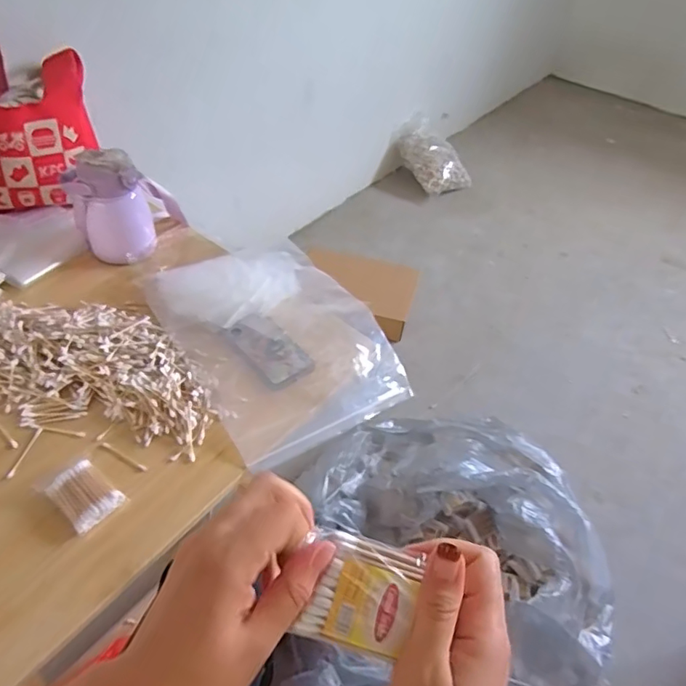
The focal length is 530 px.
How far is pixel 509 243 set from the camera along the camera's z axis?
5.981ft

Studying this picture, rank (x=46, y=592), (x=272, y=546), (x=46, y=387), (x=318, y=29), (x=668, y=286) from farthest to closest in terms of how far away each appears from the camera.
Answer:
(x=668, y=286)
(x=318, y=29)
(x=46, y=387)
(x=46, y=592)
(x=272, y=546)

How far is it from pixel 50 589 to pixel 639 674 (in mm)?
1131

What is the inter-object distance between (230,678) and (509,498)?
87.7cm

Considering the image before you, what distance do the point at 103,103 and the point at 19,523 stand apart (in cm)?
101.8

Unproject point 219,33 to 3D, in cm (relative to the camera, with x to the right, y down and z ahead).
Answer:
(-31.1, -78.4, 133.9)

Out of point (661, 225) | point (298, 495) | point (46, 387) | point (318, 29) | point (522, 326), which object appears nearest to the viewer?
point (298, 495)

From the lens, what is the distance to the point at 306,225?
1.76 meters

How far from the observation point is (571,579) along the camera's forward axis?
0.89 meters

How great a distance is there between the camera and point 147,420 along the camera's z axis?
26.18 inches

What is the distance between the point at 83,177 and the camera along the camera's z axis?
772 mm

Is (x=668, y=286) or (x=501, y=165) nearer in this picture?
(x=668, y=286)

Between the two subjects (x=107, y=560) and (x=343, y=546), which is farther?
(x=107, y=560)

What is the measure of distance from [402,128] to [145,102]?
103.4 cm

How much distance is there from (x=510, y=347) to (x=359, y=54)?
3.298 ft

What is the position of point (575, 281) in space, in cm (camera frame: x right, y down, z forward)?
(77.5, -20.4, 176.2)

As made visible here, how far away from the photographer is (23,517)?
580 millimetres

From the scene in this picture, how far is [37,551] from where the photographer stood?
0.56 metres

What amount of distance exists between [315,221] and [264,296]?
1038mm

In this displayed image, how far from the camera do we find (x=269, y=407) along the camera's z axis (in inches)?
27.58

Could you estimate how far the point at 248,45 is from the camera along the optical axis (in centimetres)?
139.4

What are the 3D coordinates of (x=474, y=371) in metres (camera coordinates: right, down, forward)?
(0.373, 0.082, 1.507)
